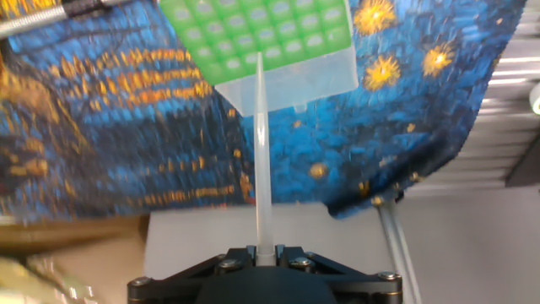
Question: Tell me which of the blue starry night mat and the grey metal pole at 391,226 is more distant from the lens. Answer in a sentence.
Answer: The grey metal pole is deeper.

